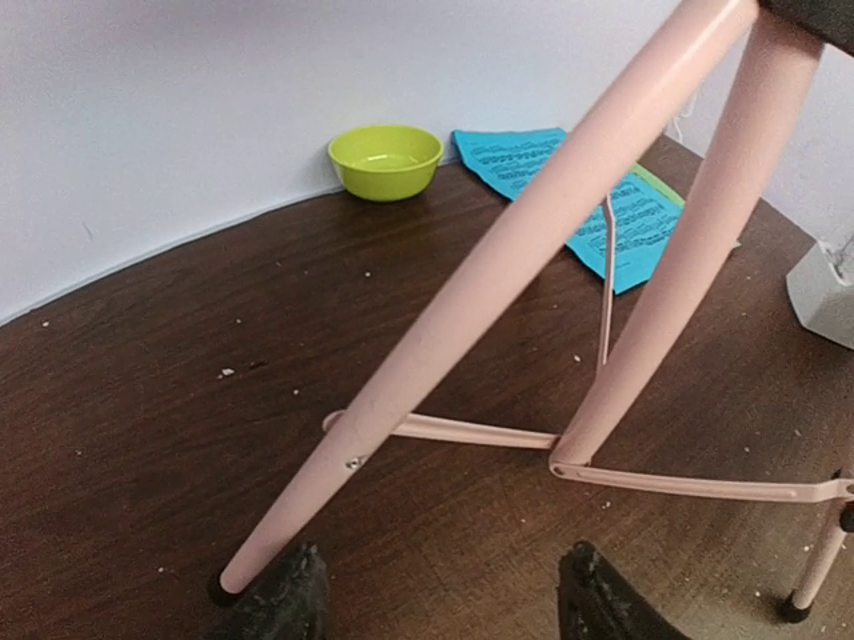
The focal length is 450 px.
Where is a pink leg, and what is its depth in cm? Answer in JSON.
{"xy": [627, 119], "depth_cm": 6.8}
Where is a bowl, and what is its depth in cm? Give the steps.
Pixel: (402, 150)
Edge pixels: (332, 164), (438, 164)
Span in the image = 438 − 332 = 106 px
Physical span ≈ 10.0 cm
Depth = focal length × physical span / span in the image = 450 × 10.0 / 106 = 42.5 cm
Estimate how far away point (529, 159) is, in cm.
52.3
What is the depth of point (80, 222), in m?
0.327
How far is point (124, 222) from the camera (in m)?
0.358
